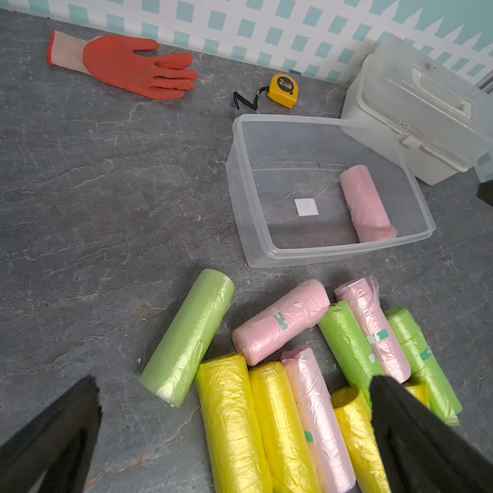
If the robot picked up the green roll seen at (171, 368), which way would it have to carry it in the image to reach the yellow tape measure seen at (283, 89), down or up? up
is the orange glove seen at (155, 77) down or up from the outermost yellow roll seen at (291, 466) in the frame up
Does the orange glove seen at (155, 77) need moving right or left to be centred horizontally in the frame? right
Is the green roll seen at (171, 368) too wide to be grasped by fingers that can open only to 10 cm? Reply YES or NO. NO
